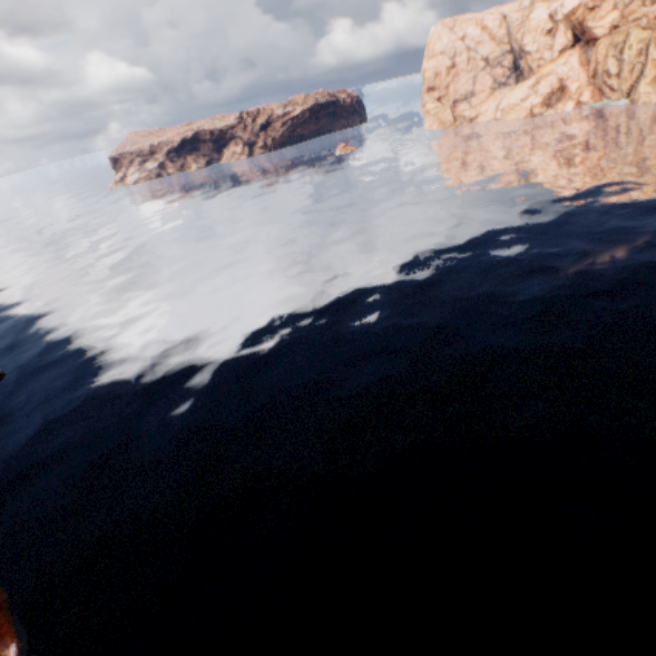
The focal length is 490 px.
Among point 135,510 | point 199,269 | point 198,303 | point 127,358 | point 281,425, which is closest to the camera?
point 135,510

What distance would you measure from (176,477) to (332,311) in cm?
2402

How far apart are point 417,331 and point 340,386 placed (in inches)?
383

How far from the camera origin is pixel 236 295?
2509 inches

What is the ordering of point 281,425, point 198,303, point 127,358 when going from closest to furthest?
point 281,425, point 127,358, point 198,303

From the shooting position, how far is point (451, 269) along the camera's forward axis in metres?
55.6

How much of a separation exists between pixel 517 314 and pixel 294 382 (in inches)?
828

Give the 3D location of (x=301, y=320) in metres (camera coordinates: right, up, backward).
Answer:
(-2.82, 0.94, -53.36)

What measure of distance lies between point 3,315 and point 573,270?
3176 inches

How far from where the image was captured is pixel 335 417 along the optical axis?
124 feet

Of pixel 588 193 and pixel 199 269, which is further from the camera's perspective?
pixel 199 269

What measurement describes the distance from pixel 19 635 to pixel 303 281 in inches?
1690

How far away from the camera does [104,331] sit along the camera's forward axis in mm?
63646

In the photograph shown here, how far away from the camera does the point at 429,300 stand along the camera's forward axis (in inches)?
1989

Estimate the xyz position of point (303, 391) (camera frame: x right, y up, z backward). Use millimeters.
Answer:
(-2059, -5205, -41921)

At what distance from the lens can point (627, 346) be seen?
121ft

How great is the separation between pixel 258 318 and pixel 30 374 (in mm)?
26536

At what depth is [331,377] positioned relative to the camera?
140ft

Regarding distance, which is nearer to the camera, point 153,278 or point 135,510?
point 135,510

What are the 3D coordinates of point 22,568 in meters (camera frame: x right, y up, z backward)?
(-19.09, -14.95, -32.73)

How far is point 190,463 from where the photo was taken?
37.4 metres

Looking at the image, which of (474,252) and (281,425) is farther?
(474,252)

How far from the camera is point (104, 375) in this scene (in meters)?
52.9
